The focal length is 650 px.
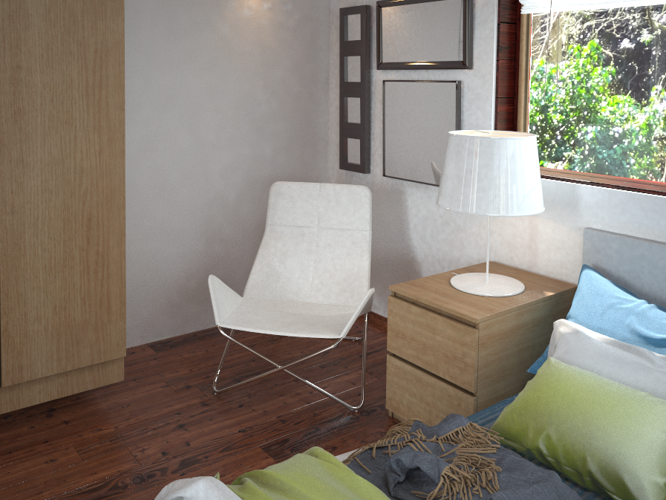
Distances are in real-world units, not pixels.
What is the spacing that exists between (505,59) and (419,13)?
1.64ft

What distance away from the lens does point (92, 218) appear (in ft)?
7.88

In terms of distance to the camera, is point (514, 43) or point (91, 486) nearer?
point (91, 486)

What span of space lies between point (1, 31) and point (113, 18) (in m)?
0.39

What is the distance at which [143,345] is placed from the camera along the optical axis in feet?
10.8

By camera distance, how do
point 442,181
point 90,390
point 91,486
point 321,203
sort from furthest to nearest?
point 321,203, point 90,390, point 442,181, point 91,486

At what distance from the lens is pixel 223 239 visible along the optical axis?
3450 mm

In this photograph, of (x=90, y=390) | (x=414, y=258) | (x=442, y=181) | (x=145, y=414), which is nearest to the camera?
(x=442, y=181)

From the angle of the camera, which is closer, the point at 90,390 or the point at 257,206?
the point at 90,390

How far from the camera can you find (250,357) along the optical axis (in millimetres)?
3180

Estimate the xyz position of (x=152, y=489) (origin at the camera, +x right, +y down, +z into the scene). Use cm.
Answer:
(-57, 74, 223)

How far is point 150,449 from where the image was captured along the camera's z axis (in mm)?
2445

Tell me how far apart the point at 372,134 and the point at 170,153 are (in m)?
1.06

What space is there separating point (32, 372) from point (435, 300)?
56.9 inches

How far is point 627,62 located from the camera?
2.42 m

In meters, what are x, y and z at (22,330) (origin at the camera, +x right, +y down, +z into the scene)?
(-1.08, 0.27, 2.35)

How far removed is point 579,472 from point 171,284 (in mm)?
2167

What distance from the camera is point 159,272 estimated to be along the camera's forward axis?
3269 millimetres

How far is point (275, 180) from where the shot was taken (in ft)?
11.7

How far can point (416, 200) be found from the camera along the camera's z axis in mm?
3254

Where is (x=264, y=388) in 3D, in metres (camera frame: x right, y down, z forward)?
(-0.29, 0.57, 2.89)

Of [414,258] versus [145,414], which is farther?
[414,258]

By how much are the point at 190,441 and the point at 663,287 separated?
175 cm
